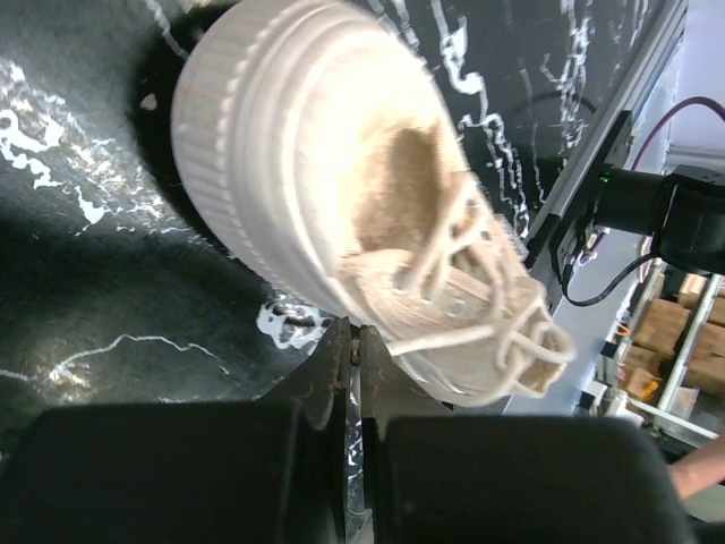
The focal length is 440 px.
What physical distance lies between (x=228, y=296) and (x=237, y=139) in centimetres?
7.6

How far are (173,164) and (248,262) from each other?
0.135 feet

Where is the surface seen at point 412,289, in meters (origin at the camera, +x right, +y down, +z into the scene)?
(0.019, 0.005, 0.169)

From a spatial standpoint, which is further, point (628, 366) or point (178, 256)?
point (628, 366)

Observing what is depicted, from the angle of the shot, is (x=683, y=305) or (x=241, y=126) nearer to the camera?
(x=241, y=126)

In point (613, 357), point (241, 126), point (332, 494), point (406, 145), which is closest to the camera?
point (332, 494)

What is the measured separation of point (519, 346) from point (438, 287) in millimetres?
56

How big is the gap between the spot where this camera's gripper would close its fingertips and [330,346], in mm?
32

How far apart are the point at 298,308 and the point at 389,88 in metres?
0.110

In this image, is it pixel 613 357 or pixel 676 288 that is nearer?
pixel 613 357

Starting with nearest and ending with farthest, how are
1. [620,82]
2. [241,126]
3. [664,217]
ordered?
[241,126] → [664,217] → [620,82]

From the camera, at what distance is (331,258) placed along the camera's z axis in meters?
0.144

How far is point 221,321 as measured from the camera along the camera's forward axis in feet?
0.578

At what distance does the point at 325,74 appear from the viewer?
115mm

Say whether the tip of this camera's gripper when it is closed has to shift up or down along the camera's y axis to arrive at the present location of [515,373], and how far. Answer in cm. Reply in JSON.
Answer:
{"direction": "down", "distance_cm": 2.6}

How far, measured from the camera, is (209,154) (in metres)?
0.120

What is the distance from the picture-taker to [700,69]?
0.619 metres

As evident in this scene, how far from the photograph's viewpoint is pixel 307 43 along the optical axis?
0.374 feet

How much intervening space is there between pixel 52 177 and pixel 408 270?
4.45 inches

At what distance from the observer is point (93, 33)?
117 millimetres

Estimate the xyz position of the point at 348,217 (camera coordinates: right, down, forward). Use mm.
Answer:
(-5, -19, 143)

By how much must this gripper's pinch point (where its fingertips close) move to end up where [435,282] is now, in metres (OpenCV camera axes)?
(0.029, -0.017, 0.021)

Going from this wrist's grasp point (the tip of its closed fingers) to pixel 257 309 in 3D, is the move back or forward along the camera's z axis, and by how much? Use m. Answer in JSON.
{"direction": "forward", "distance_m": 0.039}

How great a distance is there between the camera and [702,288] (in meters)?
3.306

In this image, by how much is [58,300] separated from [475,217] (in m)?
0.148

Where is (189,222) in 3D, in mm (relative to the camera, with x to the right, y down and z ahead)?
(-61, -19, 154)

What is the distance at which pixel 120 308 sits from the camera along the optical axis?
145 mm
